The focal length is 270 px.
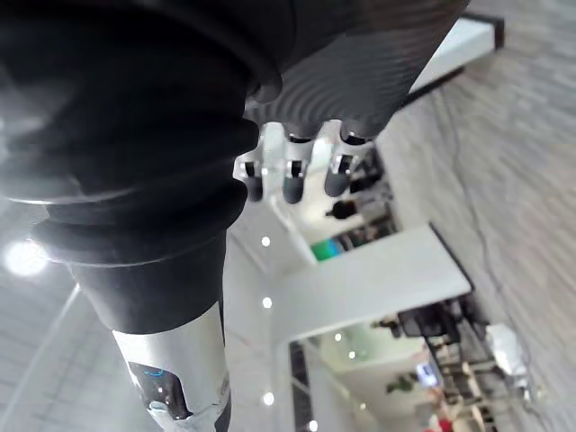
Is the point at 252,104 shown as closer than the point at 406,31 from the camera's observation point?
No

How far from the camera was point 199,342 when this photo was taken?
0.213ft

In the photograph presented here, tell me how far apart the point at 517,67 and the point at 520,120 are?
179 mm

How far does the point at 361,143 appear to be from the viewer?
0.12 metres

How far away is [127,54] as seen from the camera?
37 millimetres

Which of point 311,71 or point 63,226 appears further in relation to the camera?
point 311,71

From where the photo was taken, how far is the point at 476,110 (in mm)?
1153

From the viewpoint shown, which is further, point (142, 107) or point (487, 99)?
point (487, 99)

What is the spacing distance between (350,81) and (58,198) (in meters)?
0.07

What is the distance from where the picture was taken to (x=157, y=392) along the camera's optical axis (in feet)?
0.21

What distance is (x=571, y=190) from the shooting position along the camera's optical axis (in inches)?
33.95

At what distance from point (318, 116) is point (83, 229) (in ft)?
0.24

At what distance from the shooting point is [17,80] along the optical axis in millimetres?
30

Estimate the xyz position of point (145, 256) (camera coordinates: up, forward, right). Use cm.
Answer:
(-0.5, 4.9, -2.4)

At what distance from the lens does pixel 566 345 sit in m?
1.11

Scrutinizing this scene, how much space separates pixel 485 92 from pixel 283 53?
4.595ft

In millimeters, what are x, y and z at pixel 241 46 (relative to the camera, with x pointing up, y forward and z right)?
(30, 45, -6)

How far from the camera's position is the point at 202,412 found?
0.07 meters

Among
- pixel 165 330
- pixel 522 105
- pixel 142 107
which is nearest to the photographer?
pixel 142 107

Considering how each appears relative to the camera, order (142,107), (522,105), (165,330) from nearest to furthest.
(142,107) → (165,330) → (522,105)

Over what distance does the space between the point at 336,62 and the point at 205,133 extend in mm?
39

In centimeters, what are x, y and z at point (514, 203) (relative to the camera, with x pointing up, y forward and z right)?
(10.5, 112.8, 98.0)
